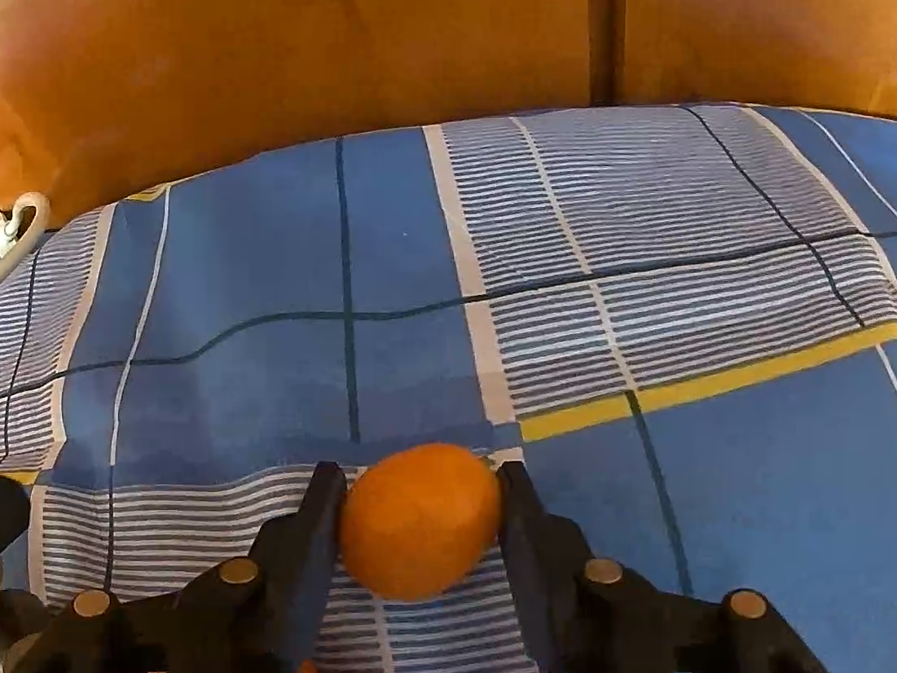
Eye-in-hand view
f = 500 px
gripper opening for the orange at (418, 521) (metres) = 0.034
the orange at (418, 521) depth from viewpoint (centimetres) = 9.6
